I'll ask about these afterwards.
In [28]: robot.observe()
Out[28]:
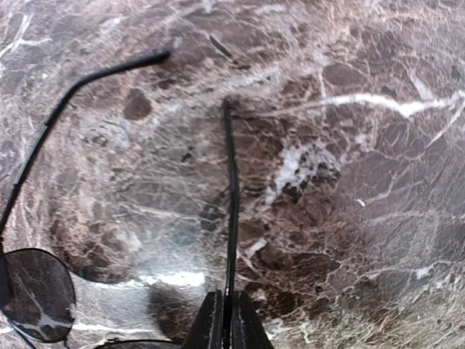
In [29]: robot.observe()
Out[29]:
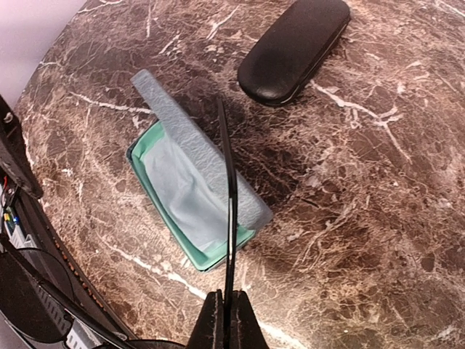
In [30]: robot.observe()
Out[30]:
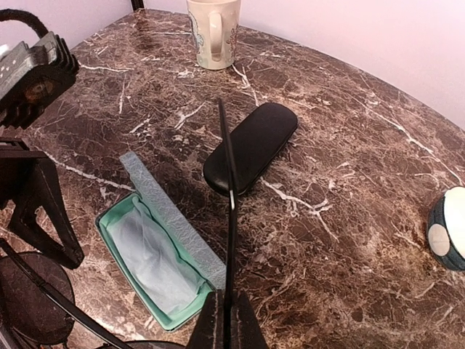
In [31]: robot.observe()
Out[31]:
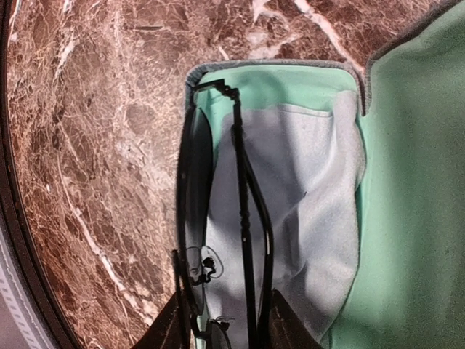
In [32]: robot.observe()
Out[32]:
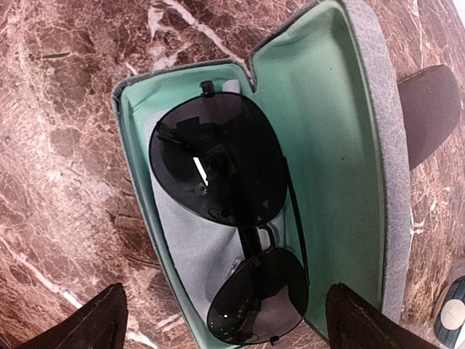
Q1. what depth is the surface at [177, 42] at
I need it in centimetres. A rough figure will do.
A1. About 12 centimetres.

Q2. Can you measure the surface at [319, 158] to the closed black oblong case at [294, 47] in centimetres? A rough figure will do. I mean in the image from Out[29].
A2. About 11 centimetres.

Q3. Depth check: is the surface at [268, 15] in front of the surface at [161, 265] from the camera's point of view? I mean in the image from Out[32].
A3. No.

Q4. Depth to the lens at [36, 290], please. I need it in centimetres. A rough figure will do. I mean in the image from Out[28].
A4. About 14 centimetres.

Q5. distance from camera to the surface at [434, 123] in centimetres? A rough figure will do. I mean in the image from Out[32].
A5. About 15 centimetres.

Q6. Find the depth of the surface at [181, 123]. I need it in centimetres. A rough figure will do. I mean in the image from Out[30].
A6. About 37 centimetres.

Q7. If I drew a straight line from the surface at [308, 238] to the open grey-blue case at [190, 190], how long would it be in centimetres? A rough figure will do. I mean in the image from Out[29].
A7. About 12 centimetres.

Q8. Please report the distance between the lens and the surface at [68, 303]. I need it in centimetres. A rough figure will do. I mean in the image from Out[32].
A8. About 11 centimetres.

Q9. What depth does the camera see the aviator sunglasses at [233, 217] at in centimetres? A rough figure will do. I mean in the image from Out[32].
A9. About 11 centimetres.

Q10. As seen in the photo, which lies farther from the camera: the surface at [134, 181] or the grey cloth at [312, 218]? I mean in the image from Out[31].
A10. The surface at [134, 181].

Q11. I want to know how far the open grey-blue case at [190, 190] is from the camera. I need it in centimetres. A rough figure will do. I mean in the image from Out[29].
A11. About 24 centimetres.

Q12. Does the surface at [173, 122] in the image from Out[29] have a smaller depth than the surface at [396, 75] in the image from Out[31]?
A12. No.

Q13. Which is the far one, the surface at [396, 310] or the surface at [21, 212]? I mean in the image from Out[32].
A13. The surface at [21, 212].

